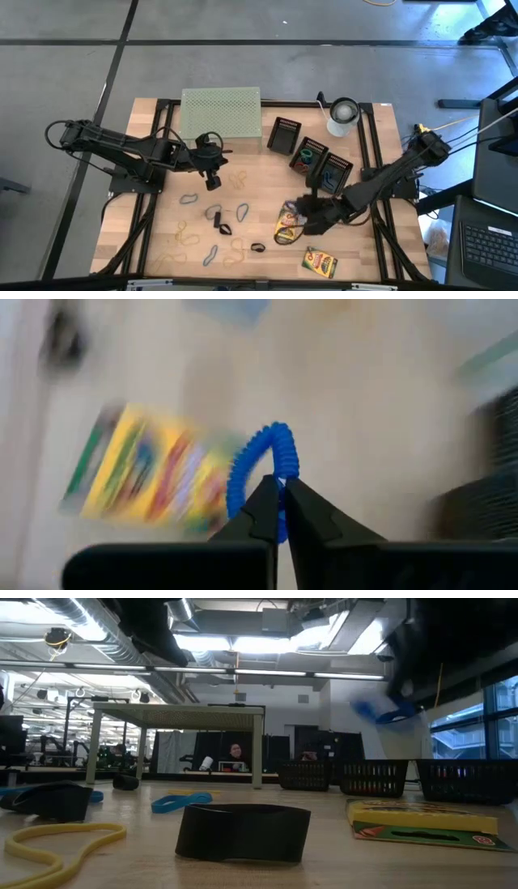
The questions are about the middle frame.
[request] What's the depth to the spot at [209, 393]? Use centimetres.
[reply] 22.6 centimetres.
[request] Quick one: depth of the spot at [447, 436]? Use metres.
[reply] I'd say 0.270 metres.
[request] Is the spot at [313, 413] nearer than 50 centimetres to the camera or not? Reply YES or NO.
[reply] YES
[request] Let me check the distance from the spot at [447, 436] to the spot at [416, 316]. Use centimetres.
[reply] Roughly 15.2 centimetres.
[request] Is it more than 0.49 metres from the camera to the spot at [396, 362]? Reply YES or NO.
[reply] NO
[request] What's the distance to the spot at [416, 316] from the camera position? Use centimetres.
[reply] Roughly 31.4 centimetres.
